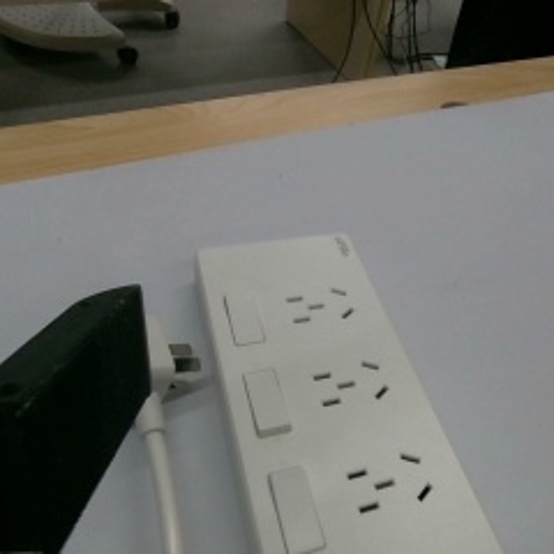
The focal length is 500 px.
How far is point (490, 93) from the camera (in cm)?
52.6
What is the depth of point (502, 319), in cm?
28.9
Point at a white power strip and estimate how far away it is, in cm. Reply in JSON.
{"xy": [338, 393], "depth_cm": 21.4}
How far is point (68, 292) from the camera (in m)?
0.260
